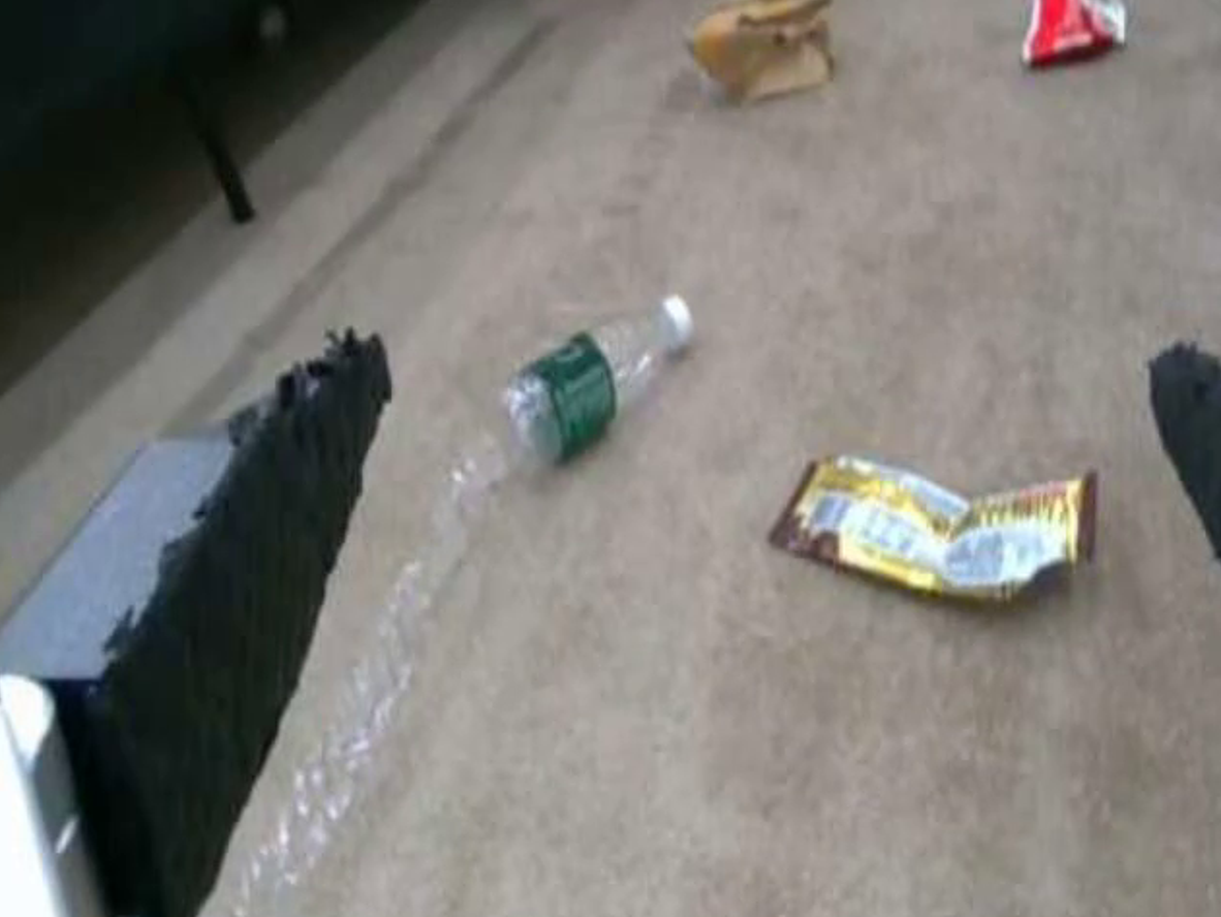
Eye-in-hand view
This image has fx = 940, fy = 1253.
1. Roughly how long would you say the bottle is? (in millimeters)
173 mm.
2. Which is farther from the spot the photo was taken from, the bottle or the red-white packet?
The red-white packet.
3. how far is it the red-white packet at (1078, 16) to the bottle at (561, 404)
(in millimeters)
722 mm.
